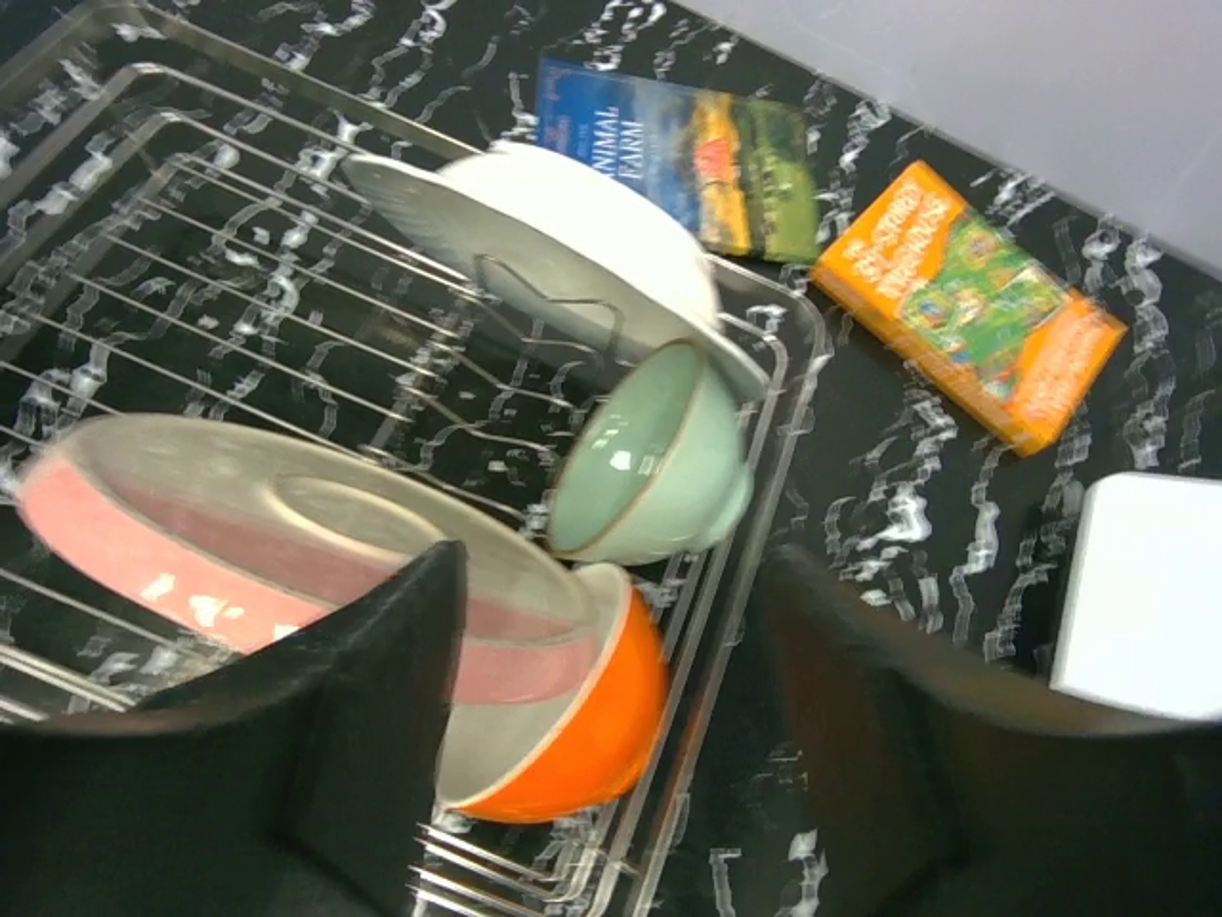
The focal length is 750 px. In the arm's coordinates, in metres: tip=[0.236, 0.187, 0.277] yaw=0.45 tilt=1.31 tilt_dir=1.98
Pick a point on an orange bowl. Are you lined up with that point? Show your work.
Orange bowl: pixel (541, 759)
Spot straight below the gripper: (562, 661)
Gap right in the image: about -0.005 m
Gap up in the image: about -0.029 m
Image right, in the arm's axes = (cos(yaw), sin(yaw)) = (cos(0.45), sin(0.45)) = (0.900, 0.435)
Image up, in the arm's axes = (-sin(yaw), cos(yaw)) = (-0.435, 0.900)
Move = gap right * image right + gap up * image up = -0.005 * (0.900, 0.435) + (-0.029) * (-0.435, 0.900) = (0.008, -0.028) m
Goal = tip + move = (0.236, 0.187) + (0.008, -0.028) = (0.244, 0.159) m
Length of the move = sqrt(0.008^2 + (-0.028)^2) = 0.029 m
Lined up (within 0.02 m)? 0.029 >= 0.02, so no
